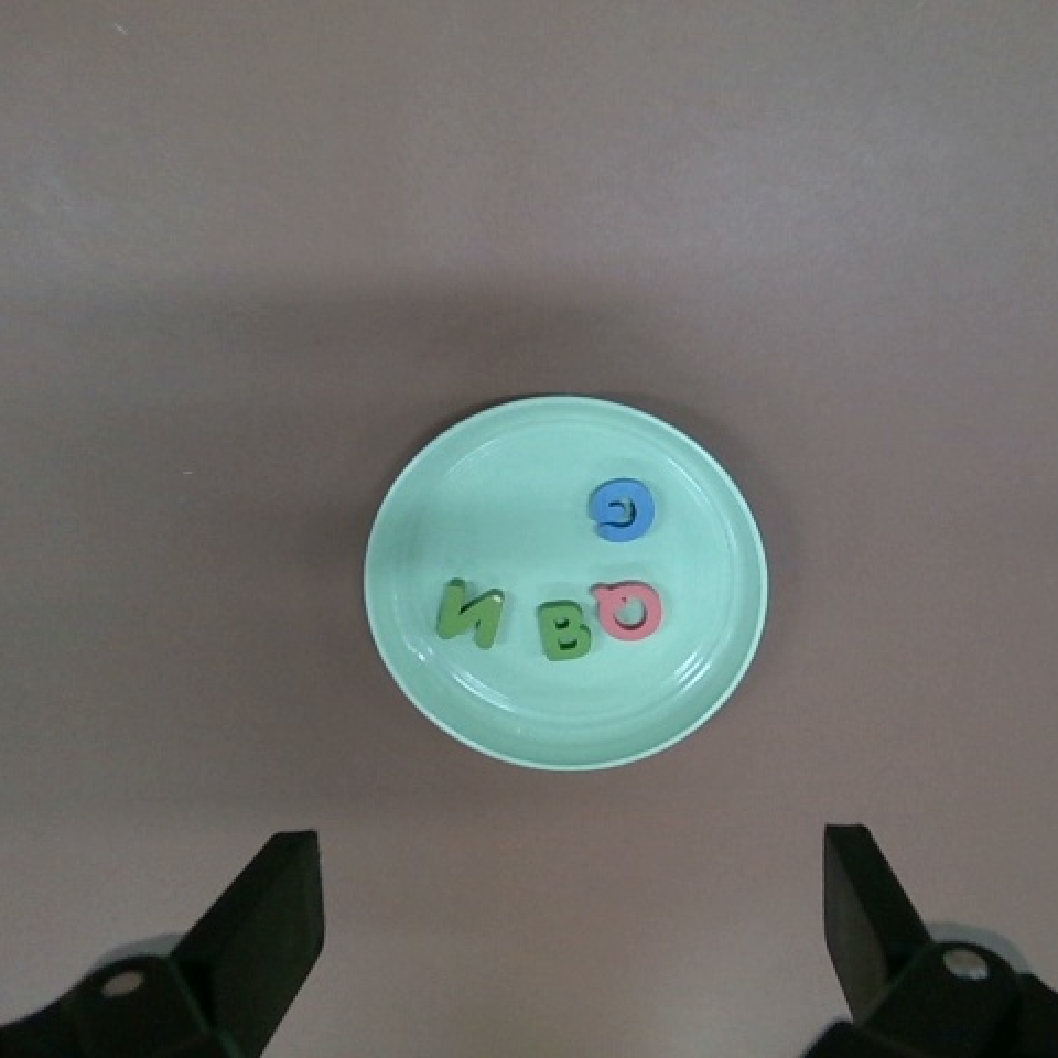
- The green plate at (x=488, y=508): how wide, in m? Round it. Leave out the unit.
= 0.20
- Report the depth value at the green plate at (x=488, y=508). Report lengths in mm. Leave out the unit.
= 427
